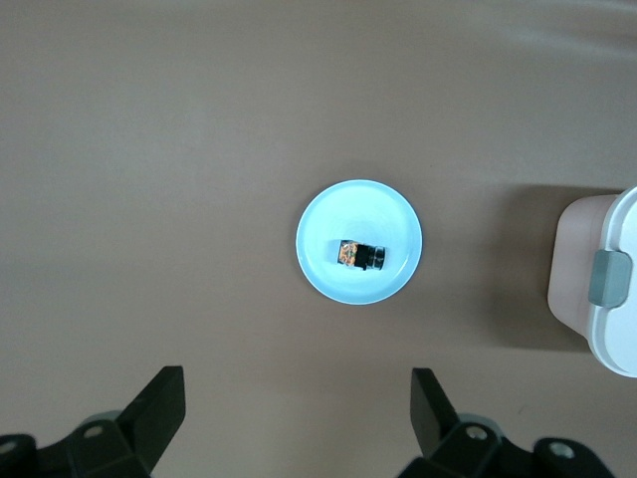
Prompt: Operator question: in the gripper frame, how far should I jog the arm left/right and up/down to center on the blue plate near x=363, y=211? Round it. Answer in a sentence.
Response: It's 7 cm to the right and 7 cm up in the gripper's frame.

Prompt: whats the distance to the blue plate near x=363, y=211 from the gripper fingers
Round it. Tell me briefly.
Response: Distance from the fingertips to the blue plate: 44 cm.

